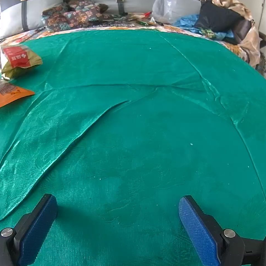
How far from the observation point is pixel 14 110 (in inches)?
7.13

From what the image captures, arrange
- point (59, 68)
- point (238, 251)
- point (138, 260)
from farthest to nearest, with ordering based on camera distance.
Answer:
point (59, 68), point (138, 260), point (238, 251)

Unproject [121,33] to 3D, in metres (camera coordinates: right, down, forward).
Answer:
(-0.026, -0.280, 0.426)

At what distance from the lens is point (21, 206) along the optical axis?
10.4 cm

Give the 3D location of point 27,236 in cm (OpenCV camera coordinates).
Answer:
(-4.9, 4.8, 5.9)

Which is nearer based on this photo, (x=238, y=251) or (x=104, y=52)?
(x=238, y=251)

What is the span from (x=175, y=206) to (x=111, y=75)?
0.196 m

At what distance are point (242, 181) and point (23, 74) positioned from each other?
0.355 m

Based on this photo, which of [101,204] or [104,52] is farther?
[104,52]

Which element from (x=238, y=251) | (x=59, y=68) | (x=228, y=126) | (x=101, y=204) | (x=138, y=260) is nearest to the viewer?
(x=238, y=251)

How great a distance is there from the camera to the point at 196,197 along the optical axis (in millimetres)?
123

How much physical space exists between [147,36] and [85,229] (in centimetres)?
46.8

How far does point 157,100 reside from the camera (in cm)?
20.5

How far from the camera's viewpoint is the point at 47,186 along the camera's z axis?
11.9cm

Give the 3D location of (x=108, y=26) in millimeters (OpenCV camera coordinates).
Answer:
(-121, -598, 814)

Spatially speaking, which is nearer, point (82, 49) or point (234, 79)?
point (234, 79)

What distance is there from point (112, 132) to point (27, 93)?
14.4 cm

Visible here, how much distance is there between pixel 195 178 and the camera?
0.135 metres

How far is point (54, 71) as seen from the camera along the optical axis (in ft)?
0.826

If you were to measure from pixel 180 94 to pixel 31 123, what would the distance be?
0.186 meters

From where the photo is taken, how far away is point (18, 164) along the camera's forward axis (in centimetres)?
12.9

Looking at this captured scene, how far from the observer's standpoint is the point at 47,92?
0.208m

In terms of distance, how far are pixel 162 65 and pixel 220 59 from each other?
8.00 inches
